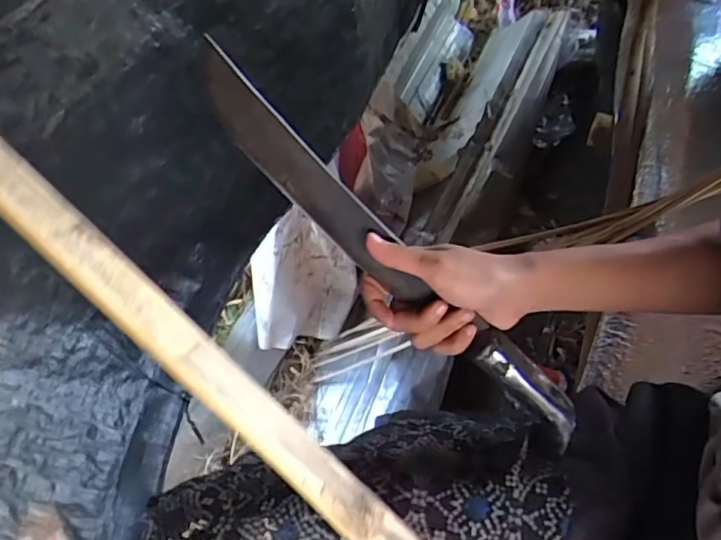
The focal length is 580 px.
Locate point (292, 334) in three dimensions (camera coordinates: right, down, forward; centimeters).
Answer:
(-14.8, 14.0, 126.6)

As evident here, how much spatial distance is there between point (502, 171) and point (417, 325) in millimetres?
1060

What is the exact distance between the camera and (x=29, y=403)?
597 mm

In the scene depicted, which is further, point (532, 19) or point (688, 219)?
point (532, 19)

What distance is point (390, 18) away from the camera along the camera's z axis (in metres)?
1.026

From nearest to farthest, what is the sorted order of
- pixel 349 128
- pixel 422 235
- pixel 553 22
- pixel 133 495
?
pixel 133 495 < pixel 349 128 < pixel 422 235 < pixel 553 22

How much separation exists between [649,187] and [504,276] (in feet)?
1.691

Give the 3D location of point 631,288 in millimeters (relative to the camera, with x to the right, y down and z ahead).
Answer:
(197, 13, 425)

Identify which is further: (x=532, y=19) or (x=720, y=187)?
(x=532, y=19)

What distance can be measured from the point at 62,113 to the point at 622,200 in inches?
29.21

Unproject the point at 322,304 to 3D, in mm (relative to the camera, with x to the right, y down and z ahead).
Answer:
(-83, 75, 1279)

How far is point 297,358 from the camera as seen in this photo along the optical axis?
1313 mm

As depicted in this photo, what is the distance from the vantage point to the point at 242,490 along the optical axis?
0.423 metres

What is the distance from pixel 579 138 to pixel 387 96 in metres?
0.519

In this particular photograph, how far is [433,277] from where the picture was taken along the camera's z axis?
0.397 m

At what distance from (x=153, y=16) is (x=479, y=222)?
2.976ft

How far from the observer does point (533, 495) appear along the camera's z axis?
433mm

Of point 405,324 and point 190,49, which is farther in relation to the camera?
point 190,49

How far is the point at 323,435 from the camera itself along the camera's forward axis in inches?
48.30

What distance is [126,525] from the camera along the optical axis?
581 millimetres

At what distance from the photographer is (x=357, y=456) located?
44.9 cm

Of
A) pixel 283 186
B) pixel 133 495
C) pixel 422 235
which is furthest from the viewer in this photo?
pixel 422 235

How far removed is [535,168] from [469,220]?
0.906 ft
